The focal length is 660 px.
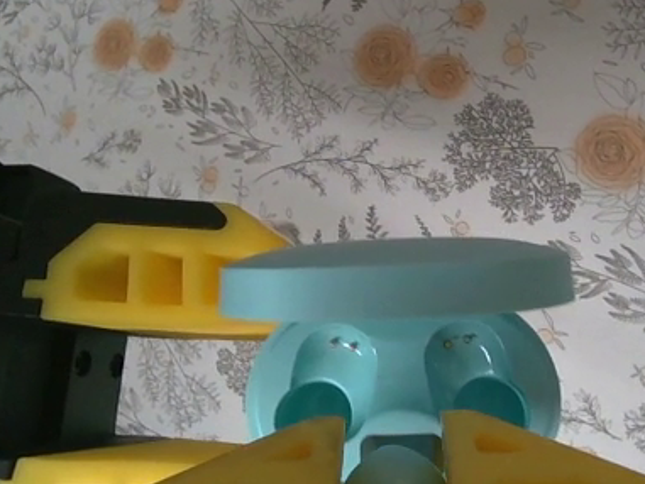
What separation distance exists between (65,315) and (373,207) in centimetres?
27.5

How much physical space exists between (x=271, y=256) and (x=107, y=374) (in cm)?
9.3

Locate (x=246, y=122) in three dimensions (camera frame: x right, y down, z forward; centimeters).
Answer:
(-5.0, -7.9, 43.7)

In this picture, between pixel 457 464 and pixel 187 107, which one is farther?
pixel 187 107

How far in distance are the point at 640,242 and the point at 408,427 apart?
0.253m

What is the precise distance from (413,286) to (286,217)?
329 mm

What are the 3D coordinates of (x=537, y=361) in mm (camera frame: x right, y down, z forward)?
(40, 22, 123)

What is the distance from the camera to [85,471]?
0.127m

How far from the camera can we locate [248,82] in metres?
0.439

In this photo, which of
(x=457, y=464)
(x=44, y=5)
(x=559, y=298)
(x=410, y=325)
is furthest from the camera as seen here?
(x=44, y=5)

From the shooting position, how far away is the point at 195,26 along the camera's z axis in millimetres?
462

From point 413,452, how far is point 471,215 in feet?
0.959

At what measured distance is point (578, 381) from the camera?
336mm

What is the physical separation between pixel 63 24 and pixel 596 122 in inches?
15.95

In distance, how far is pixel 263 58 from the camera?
17.13 inches

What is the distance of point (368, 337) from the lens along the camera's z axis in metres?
0.127

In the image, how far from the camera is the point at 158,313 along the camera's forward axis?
0.135m

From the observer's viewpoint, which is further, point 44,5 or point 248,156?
point 44,5

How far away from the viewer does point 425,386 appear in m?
0.124

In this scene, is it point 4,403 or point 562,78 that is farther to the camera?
point 562,78

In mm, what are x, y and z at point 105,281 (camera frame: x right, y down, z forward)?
(-44, 8, 139)

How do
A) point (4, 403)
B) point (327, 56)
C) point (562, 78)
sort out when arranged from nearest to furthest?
point (4, 403), point (562, 78), point (327, 56)

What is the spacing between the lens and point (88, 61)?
1.653ft
